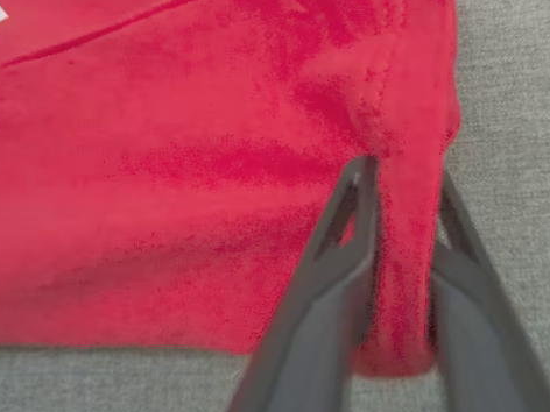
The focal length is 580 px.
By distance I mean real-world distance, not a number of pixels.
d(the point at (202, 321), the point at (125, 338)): 2.1 cm
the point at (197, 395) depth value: 14.6 cm
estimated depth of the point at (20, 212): 15.9 cm
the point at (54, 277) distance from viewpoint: 15.1 cm
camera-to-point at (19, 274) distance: 15.4 cm
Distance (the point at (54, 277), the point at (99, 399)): 3.1 cm
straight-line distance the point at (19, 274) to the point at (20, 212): 1.6 cm
